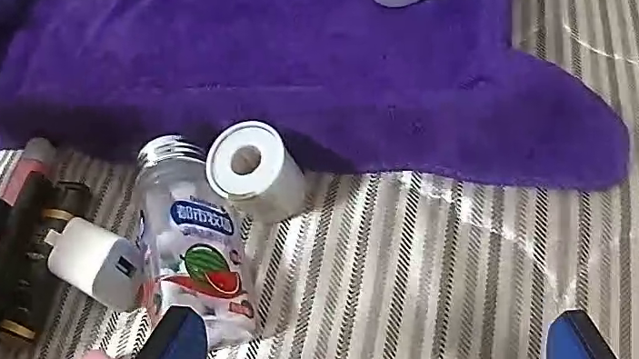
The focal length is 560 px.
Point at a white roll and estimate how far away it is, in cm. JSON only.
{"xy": [258, 171], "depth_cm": 19.0}
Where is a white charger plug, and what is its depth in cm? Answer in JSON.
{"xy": [94, 262], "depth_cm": 18.6}
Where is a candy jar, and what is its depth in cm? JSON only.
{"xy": [199, 244], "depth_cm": 17.9}
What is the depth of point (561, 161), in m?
0.194
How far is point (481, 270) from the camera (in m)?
0.191
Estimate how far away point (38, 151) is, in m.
0.243
